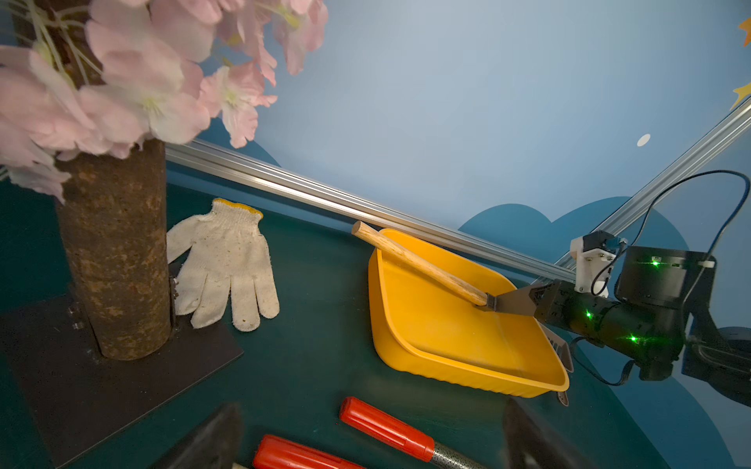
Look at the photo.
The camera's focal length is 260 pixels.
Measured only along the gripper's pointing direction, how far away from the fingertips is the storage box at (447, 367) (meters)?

0.179

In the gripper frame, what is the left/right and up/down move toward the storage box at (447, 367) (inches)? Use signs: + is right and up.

[3.9, -7.4]

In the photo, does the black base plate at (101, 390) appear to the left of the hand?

yes

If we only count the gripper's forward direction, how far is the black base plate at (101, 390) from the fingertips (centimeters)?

8.4

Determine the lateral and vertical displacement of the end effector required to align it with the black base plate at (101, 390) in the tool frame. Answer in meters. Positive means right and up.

[-0.223, -0.103]

